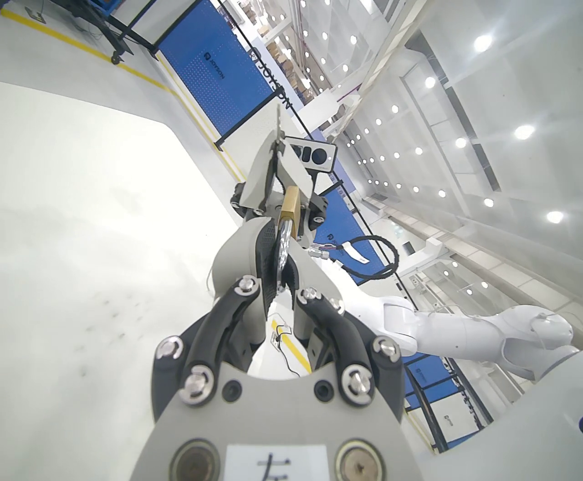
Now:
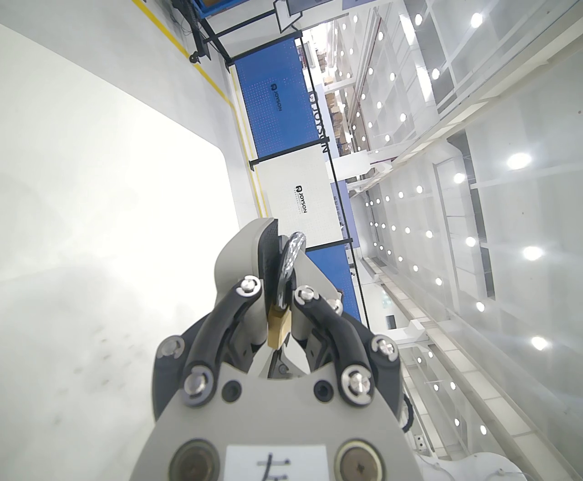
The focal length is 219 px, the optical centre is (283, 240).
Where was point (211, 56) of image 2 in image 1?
[132, 50]
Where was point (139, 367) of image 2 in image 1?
[153, 320]
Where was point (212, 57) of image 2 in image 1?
[134, 51]
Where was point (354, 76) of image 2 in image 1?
[288, 16]
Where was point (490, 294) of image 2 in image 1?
[495, 187]
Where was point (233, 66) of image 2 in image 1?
[159, 52]
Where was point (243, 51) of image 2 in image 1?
[163, 32]
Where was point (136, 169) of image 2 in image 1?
[81, 154]
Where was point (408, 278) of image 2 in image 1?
[412, 201]
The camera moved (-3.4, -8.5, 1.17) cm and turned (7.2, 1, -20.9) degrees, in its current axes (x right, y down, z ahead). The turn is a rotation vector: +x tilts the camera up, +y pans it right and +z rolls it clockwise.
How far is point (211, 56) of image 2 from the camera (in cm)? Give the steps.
In image 1: (132, 50)
Lens distortion: too large to triangulate
Depth by eye ≈ 243.4 cm
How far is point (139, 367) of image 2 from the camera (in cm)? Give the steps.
In image 1: (153, 320)
Lens distortion: too large to triangulate
Depth by eye ≈ 25.7 cm
